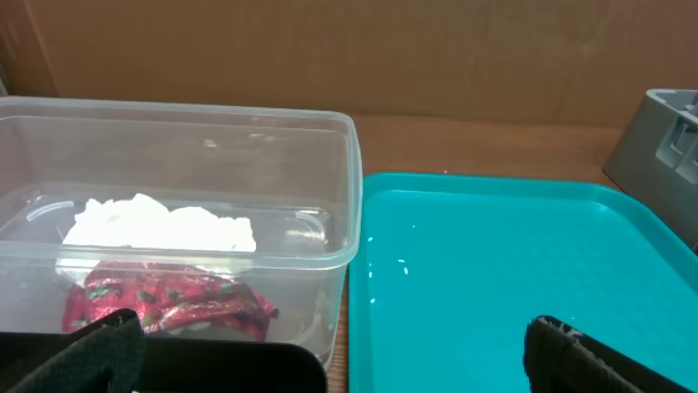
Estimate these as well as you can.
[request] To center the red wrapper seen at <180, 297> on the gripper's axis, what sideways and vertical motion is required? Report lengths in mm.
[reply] The gripper should go 94 mm left and 93 mm down.
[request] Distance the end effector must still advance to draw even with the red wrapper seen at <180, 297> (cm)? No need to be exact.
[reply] 12 cm forward.
